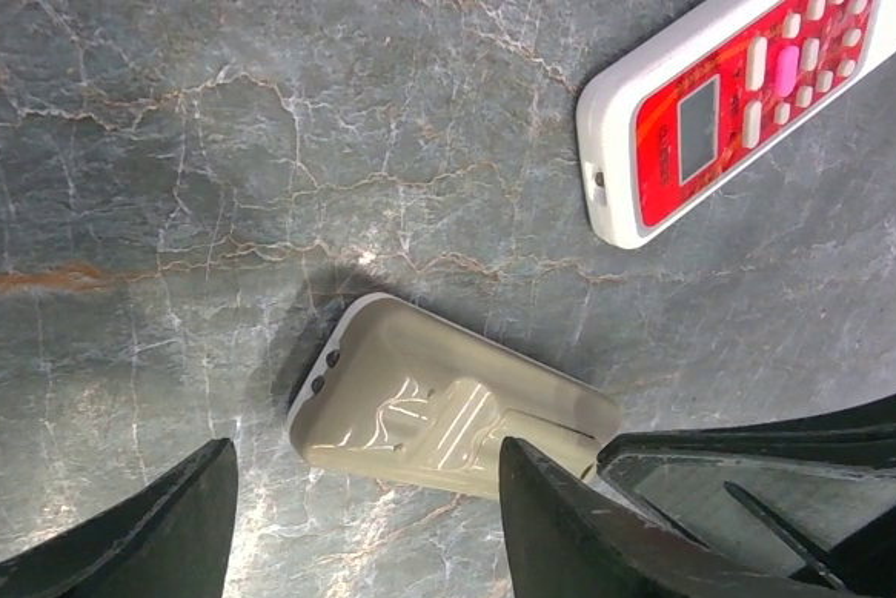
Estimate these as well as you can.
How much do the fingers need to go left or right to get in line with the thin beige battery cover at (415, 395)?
Right by 0.013 m
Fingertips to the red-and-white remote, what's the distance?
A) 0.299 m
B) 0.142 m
B
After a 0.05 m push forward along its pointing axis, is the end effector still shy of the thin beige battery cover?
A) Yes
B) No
B
